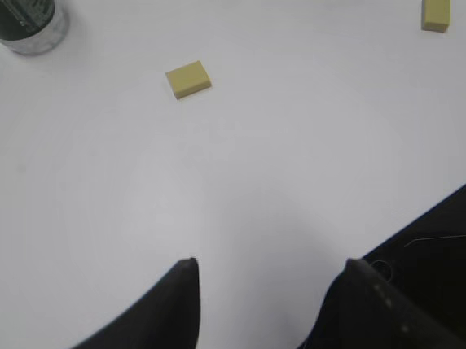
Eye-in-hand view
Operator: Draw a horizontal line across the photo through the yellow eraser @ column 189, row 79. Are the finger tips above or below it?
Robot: below
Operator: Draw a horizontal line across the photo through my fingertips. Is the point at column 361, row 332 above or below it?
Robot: below
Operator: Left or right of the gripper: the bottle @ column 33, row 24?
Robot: left
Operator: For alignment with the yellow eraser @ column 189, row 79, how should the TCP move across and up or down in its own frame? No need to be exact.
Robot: 6 cm to the left and 3 cm up
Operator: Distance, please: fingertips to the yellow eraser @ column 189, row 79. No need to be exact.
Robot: 25 cm
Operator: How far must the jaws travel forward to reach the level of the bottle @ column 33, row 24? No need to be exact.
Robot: 24 cm
